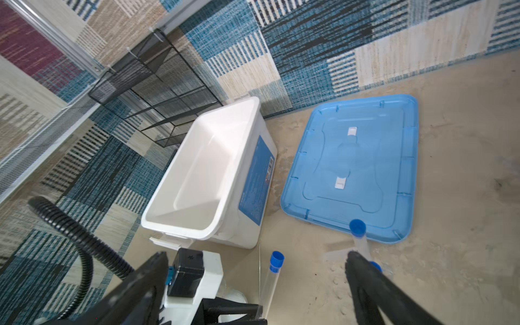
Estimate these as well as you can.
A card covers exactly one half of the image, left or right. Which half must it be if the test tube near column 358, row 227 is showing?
Left
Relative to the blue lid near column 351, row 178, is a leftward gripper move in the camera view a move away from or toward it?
Away from
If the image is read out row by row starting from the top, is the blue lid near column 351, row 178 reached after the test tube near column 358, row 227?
No
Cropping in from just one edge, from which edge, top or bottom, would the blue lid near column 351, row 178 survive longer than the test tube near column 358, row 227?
Bottom
